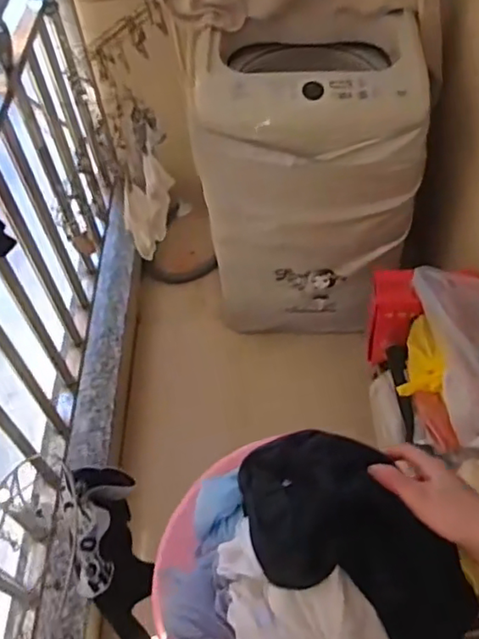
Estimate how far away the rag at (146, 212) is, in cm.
134.1
